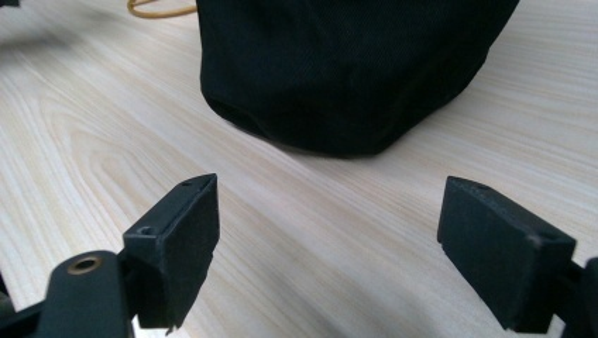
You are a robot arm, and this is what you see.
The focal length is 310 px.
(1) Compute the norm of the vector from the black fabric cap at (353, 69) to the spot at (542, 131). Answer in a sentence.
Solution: The distance is about 11.4cm.
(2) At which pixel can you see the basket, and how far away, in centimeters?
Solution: I can't spot any basket.
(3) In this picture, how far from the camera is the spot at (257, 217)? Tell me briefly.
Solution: 15.6cm, roughly.
